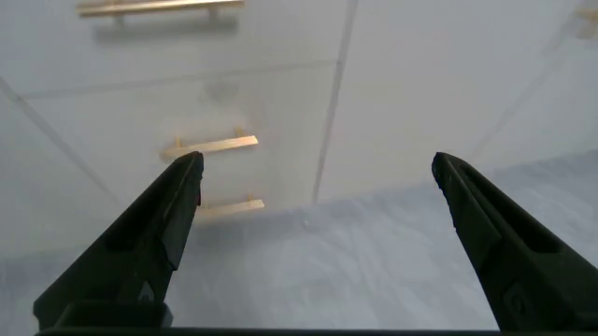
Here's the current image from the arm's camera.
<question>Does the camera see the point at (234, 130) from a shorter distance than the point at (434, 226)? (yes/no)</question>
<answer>yes</answer>
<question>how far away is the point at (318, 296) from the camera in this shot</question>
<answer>795 mm</answer>
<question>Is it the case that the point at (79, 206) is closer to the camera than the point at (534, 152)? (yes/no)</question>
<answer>yes</answer>
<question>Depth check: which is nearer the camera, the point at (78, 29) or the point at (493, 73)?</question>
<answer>the point at (78, 29)</answer>
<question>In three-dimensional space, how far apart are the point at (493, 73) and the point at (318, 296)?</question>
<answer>649 mm</answer>
